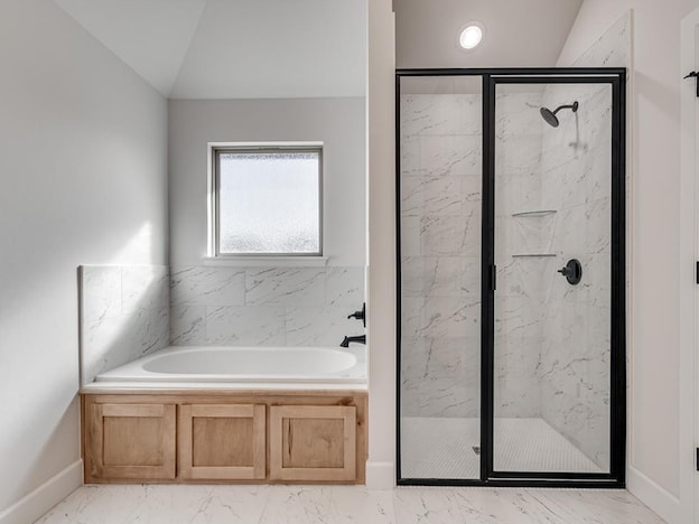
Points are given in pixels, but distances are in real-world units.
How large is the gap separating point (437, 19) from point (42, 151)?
2190mm

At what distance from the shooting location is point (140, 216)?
309 centimetres

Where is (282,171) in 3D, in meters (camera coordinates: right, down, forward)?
(-0.48, -0.65, 3.54)

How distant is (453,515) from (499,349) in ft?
2.51

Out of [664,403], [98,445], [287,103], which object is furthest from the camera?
[287,103]

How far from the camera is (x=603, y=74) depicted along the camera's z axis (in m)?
2.34

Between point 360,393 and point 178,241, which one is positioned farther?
point 178,241

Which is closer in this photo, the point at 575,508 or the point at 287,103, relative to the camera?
the point at 575,508

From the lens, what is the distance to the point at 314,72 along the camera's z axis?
10.8 feet

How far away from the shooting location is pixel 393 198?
7.62ft

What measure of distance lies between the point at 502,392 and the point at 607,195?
3.52 ft

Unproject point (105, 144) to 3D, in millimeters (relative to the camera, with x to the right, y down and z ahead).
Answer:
(-1334, -641, 2699)

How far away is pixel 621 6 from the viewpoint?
2392 mm

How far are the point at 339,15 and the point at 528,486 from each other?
2.79 meters

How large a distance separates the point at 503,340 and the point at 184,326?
2213mm

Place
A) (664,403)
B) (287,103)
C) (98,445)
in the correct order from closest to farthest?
(664,403) → (98,445) → (287,103)

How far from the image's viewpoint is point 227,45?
3.16 meters

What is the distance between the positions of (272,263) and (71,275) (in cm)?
134

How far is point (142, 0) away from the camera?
268cm

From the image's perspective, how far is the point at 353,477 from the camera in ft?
7.78

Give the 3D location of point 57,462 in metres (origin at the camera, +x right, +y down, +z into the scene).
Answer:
(-1.33, 0.92, 2.24)

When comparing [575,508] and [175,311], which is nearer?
[575,508]

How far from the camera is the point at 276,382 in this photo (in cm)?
244
